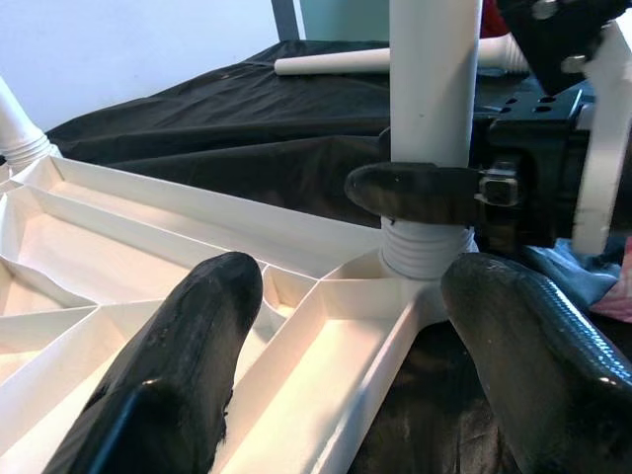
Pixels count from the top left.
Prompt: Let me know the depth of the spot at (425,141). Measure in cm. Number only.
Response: 16.5

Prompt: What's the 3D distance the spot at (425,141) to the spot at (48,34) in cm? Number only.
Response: 68.4

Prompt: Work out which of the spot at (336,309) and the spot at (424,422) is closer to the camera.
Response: spot at (424,422)

